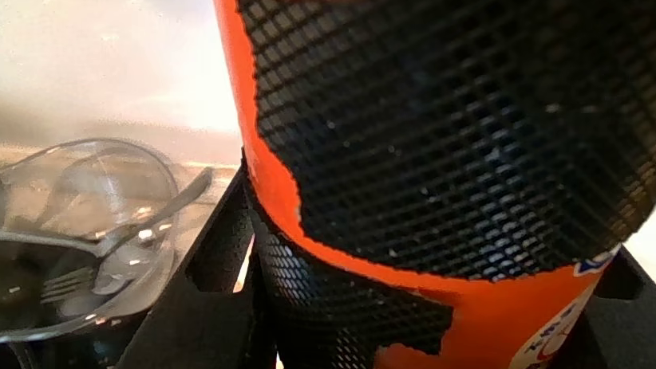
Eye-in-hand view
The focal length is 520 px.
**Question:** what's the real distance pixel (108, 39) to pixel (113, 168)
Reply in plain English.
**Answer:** Between pixel (108, 39) and pixel (113, 168), the distance is 0.111 m.

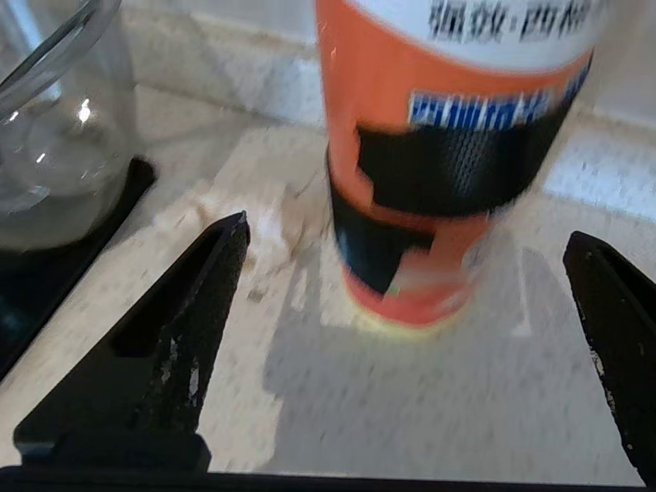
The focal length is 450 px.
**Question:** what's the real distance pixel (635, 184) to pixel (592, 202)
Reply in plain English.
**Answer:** Between pixel (635, 184) and pixel (592, 202), the distance is 0.020 m.

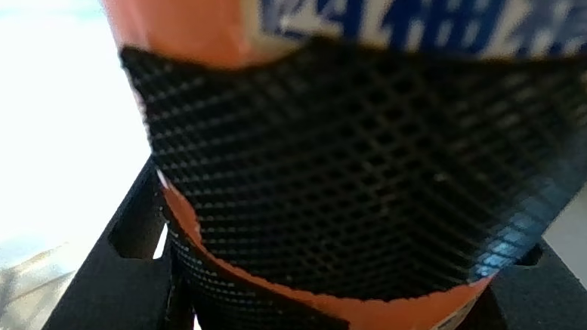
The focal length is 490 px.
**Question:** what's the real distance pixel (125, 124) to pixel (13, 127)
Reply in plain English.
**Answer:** Between pixel (125, 124) and pixel (13, 127), the distance is 0.097 m.

